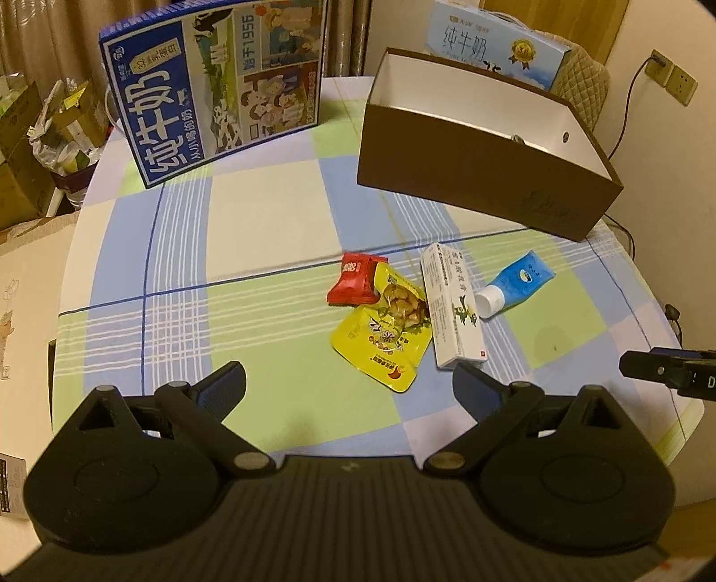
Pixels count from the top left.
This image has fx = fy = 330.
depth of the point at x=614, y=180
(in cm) approximately 32.4 cm
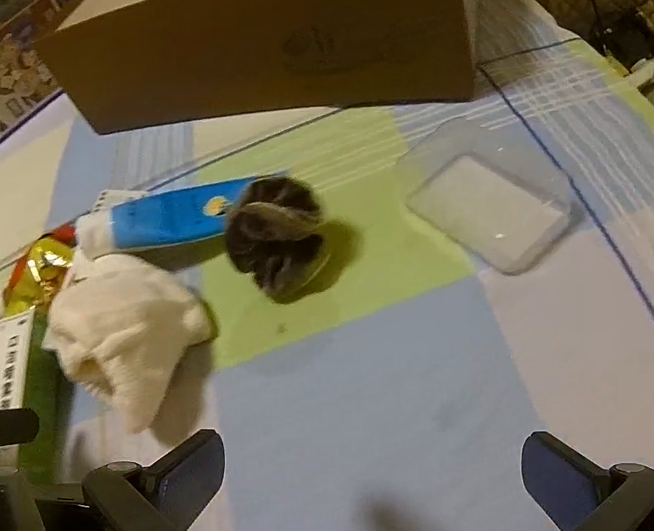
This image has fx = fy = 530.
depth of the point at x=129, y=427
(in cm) approximately 24.8 cm
